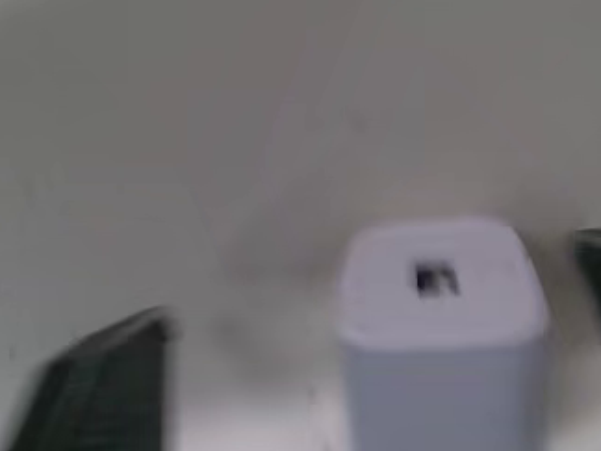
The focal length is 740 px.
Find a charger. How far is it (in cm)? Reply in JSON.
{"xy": [440, 405], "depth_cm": 8.6}
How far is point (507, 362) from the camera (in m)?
0.08
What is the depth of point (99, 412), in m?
0.08
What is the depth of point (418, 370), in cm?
8.5
